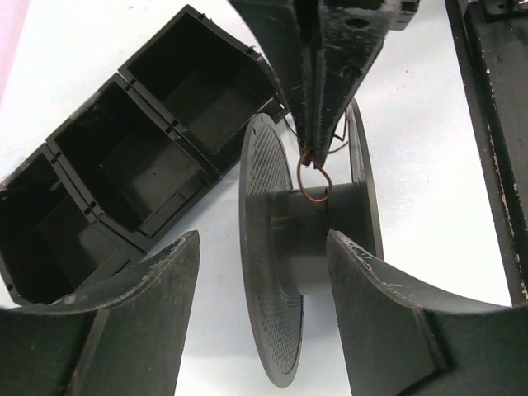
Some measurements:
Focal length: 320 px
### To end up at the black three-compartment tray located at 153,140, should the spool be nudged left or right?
left

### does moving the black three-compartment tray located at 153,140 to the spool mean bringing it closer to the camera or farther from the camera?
closer

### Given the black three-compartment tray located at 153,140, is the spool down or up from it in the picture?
down

